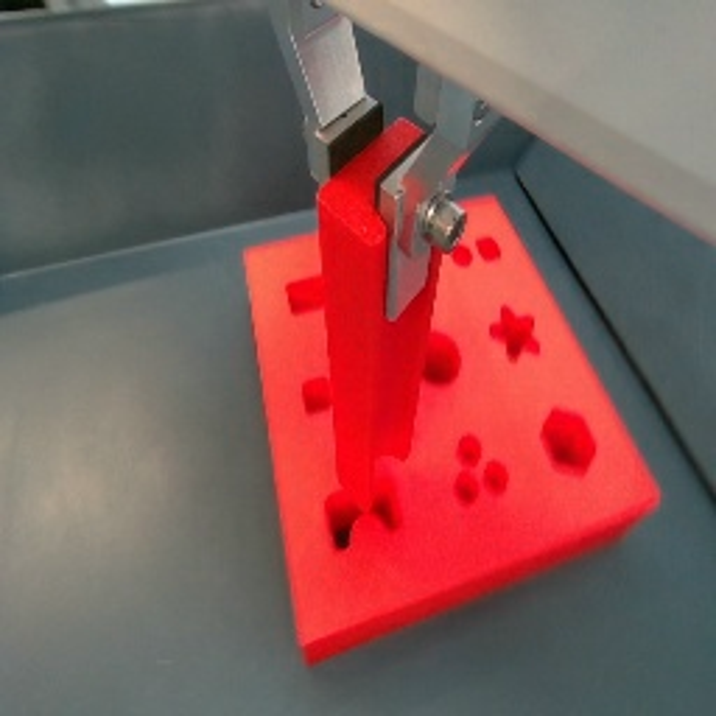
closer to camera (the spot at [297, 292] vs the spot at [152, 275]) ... spot at [297, 292]
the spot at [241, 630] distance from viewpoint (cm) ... 27.0
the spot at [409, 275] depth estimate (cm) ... 13.9
